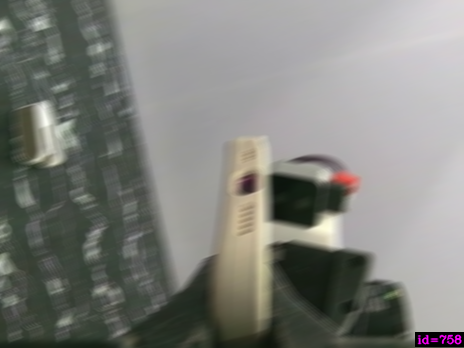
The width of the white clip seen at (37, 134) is 4.1 centimetres.
